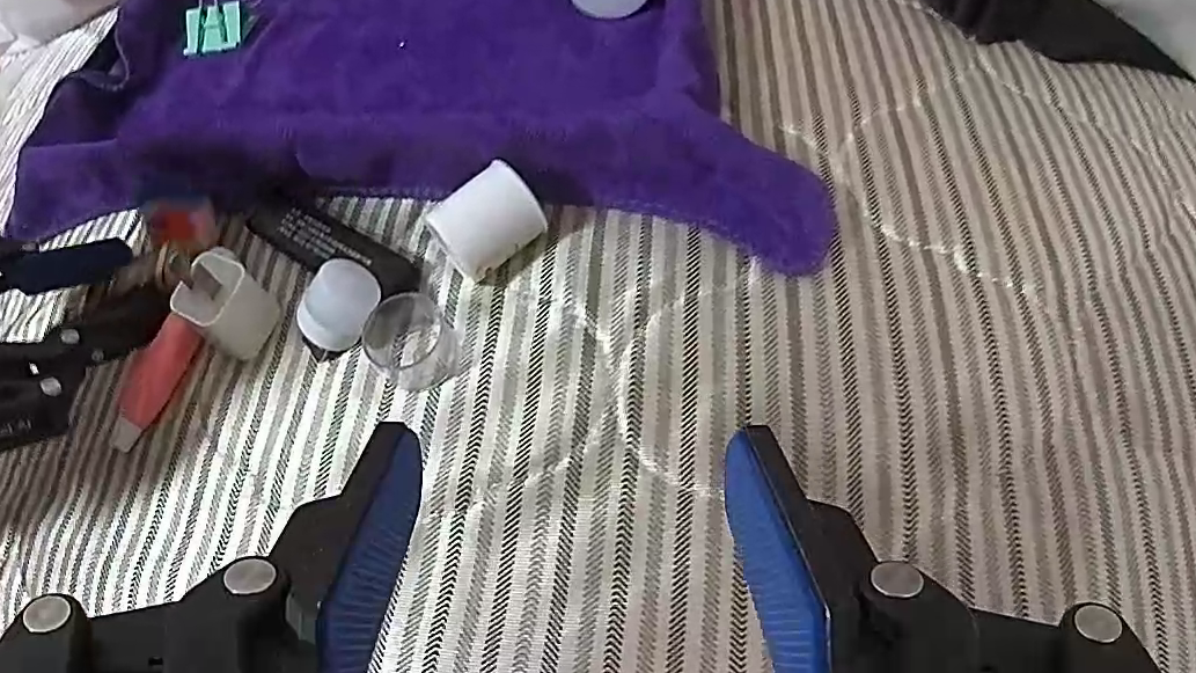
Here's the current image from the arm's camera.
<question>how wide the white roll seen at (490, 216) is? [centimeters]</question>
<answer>roughly 3.3 centimeters</answer>
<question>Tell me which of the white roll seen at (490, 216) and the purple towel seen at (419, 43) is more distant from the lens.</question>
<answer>My answer is the purple towel.</answer>
